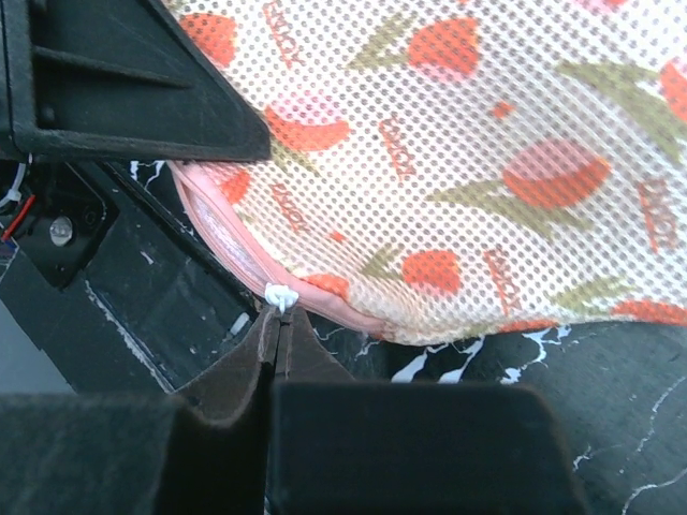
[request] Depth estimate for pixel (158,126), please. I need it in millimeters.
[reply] 144 mm
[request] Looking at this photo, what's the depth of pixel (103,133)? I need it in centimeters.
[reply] 13.3 cm
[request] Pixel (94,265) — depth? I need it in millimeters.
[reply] 288 mm
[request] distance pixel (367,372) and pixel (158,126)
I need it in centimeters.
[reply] 14.3 cm
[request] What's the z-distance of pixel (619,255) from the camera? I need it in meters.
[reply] 0.148 m
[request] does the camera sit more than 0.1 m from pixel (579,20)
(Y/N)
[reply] Y
